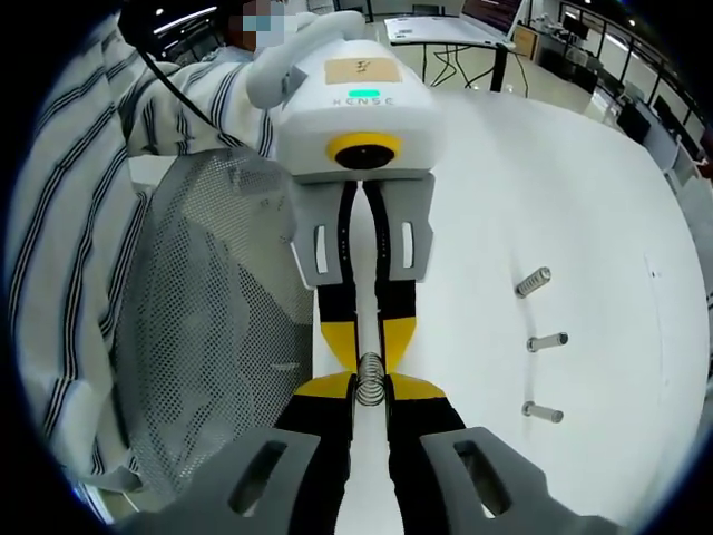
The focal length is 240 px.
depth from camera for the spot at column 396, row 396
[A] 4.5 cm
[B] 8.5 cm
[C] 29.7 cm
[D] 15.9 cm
B
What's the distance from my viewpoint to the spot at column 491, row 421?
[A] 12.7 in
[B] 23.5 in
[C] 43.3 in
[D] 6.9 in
D
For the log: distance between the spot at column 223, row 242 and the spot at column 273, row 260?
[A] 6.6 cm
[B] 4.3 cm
A
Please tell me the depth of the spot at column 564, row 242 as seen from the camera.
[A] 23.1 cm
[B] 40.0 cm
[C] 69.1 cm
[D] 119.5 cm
A
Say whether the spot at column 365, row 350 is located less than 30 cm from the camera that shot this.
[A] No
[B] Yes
B
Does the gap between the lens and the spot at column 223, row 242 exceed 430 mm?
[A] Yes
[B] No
B
